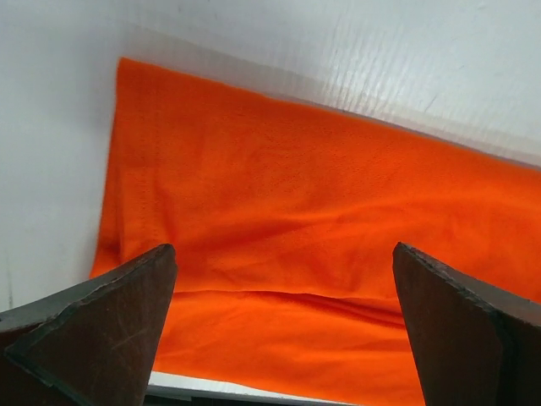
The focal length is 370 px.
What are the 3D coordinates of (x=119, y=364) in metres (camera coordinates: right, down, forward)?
(-0.041, 0.044, 0.101)

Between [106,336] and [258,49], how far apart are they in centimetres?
15.1

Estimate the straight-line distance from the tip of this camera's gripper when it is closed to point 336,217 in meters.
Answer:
0.087

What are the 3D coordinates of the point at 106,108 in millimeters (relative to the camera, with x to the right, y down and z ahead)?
(-86, -49, 196)

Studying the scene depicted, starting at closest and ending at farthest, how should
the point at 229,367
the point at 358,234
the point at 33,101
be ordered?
the point at 33,101 < the point at 358,234 < the point at 229,367

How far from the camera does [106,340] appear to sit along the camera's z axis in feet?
0.308

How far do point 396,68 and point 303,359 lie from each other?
0.698 ft

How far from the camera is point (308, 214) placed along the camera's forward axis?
22.6 centimetres

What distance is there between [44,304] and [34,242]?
16.5cm

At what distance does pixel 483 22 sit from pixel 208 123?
0.511ft

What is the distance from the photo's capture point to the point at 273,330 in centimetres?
26.4

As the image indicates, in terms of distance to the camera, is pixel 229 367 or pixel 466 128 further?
pixel 229 367

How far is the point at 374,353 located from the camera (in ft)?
0.911

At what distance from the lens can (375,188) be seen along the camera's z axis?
220 millimetres

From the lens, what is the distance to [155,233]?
225mm

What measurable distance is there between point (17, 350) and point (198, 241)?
166 millimetres

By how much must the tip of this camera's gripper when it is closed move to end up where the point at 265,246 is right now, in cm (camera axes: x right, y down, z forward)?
(-0.9, 0.8, 8.4)

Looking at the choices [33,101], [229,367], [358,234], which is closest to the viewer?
[33,101]

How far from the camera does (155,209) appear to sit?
219 mm

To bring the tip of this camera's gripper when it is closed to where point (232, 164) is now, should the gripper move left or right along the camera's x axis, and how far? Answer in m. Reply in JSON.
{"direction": "left", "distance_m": 0.028}

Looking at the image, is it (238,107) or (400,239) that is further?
(400,239)

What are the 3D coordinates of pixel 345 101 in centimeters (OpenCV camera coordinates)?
(4.2, -5.7, 20.3)

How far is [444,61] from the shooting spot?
0.640ft

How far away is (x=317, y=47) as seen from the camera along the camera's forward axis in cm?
18.9

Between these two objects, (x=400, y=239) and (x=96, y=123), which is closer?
(x=96, y=123)

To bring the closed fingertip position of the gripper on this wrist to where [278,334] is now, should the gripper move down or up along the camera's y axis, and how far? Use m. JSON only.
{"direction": "down", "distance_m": 0.076}

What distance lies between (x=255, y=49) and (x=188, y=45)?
0.110 ft
